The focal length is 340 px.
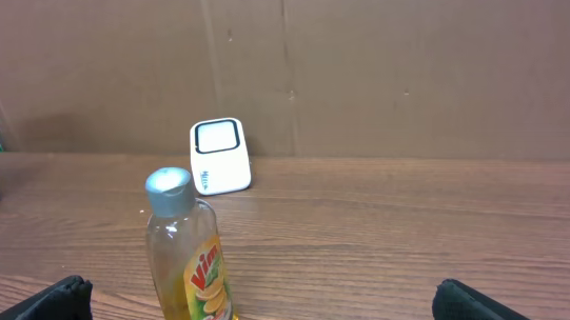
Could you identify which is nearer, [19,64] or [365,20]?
[365,20]

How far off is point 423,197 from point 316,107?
9.42 inches

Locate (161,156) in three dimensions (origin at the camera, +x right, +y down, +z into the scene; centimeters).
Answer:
(-26.6, -0.8, 72.5)

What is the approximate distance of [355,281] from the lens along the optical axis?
34.7cm

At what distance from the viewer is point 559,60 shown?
1.639ft

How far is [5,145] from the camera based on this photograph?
2.842ft

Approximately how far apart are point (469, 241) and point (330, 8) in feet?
1.276

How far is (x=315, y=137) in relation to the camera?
0.640 metres

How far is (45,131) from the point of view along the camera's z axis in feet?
2.656

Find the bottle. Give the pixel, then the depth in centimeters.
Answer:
[193, 266], 23.8 centimeters

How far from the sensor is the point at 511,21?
19.44 inches

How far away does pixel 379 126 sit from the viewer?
60.2 centimetres

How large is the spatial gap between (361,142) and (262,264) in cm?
32.7

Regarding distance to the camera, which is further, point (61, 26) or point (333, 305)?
point (61, 26)

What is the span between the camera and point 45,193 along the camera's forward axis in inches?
23.86

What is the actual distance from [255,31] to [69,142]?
0.552 m

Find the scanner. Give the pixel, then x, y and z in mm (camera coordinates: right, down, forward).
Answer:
(219, 156), at (-102, -5, 531)

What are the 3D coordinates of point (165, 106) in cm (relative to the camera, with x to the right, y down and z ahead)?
(-24.5, -10.9, 69.4)

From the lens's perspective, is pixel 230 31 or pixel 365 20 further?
pixel 230 31
